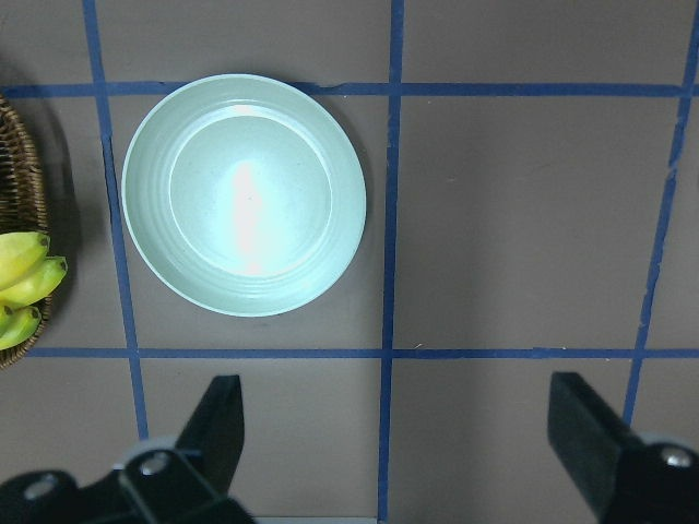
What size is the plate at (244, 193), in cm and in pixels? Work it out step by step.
True span ≈ 19.6 cm
Edges: (122, 195), (365, 195)
Span in pixels = 365 - 122 = 243 px
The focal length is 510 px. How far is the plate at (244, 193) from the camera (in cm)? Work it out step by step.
Depth = focal length * true span / span in pixels = 510 * 19.6 / 243 = 41.1 cm
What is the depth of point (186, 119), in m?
0.407
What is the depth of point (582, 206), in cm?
44.4
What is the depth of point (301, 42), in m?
0.403
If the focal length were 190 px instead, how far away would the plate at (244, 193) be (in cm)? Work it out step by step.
Depth = focal length * true span / span in pixels = 190 * 19.6 / 243 = 15.3 cm
